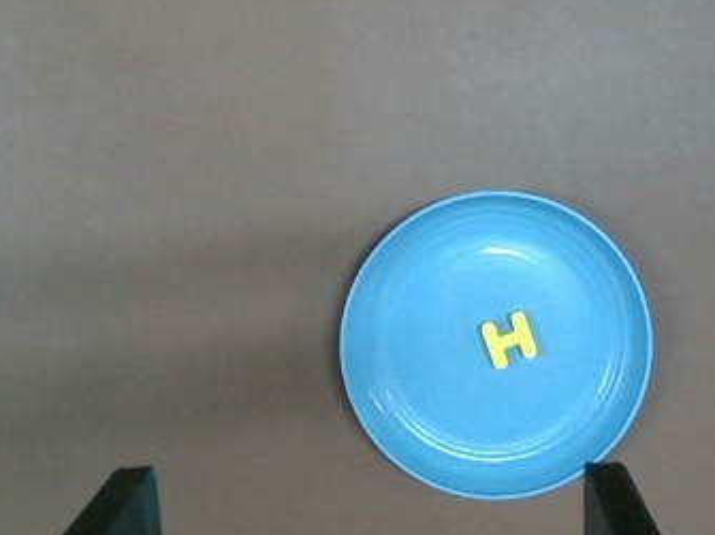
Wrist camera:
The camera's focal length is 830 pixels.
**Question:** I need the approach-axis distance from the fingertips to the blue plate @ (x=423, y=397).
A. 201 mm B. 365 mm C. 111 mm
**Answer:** B

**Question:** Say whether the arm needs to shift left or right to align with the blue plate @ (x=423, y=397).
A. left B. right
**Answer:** B

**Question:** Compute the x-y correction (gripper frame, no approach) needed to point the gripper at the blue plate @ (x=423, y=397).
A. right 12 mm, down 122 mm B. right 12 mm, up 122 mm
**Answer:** A

